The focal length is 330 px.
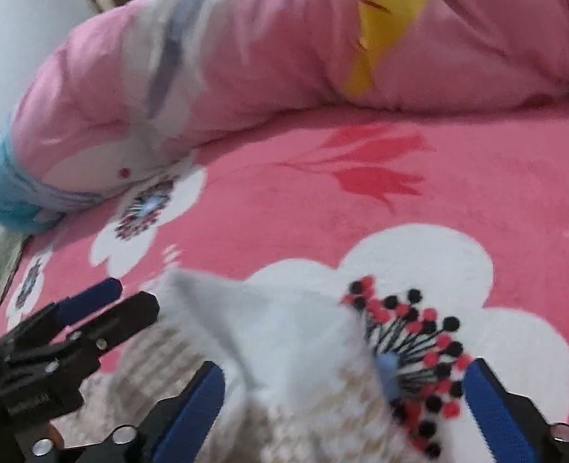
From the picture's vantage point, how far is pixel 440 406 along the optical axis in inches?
5.58

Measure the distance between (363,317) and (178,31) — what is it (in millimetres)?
367

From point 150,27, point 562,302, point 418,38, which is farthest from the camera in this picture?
point 150,27

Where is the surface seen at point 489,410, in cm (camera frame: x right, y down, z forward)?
(6.0, 5.2, 7.6)

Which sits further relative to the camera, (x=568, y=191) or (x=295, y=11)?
(x=295, y=11)

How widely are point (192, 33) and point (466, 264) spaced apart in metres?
0.359

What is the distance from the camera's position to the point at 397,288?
0.199m

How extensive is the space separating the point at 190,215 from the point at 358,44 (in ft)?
0.810

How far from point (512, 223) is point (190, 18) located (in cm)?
37.7

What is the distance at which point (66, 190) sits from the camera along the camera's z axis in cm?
52.4

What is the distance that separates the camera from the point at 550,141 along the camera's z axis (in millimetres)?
219

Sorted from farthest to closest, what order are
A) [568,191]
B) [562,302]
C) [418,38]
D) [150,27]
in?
[150,27] > [418,38] > [568,191] > [562,302]

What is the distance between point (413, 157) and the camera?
0.879 feet

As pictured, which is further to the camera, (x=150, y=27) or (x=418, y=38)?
(x=150, y=27)

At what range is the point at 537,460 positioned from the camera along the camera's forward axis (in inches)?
1.84

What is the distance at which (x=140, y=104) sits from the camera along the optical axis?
418 mm

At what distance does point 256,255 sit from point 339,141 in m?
0.141

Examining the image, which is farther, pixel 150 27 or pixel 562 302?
pixel 150 27

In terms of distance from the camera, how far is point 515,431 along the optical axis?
5.9 centimetres

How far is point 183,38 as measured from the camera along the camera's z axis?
33.3 centimetres

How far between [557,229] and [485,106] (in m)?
0.159

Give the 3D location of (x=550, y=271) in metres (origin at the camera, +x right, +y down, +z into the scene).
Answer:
(0.159, 0.019, 0.156)

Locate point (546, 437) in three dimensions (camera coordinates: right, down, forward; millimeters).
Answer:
(62, 49, 51)
